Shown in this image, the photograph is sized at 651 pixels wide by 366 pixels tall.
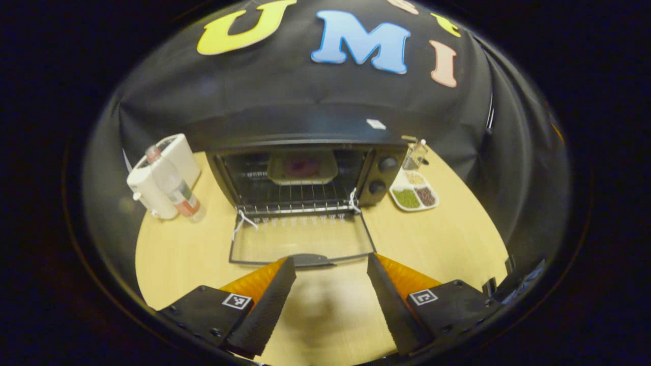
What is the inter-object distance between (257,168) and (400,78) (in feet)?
1.911

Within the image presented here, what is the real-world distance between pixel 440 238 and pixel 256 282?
1.386ft

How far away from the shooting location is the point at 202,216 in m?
0.315

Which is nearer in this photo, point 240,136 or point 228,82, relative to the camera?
point 240,136

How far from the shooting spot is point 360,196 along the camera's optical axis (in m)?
0.347

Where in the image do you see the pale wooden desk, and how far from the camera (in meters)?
(437, 239), 0.320 meters

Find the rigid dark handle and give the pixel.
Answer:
(313, 261)

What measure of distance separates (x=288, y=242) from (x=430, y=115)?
2.453 ft

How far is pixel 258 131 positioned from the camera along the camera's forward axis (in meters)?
0.244

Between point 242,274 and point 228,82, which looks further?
point 228,82

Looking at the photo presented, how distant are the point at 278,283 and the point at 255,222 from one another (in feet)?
0.862

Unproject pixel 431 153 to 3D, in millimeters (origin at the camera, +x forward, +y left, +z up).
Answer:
(623, -485, 171)

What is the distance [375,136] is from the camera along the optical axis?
255 millimetres

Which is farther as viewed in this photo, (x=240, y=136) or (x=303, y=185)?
(x=303, y=185)

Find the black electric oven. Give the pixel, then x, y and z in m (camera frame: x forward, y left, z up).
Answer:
(304, 173), at (0.377, 0.049, 0.036)

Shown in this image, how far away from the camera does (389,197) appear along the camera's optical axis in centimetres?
41.5

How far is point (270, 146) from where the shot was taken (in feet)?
0.712

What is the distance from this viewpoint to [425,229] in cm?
34.5

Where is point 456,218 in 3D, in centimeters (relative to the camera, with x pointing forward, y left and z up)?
(36.8, -39.7, -11.0)

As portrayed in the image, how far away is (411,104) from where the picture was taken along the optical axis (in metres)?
0.497
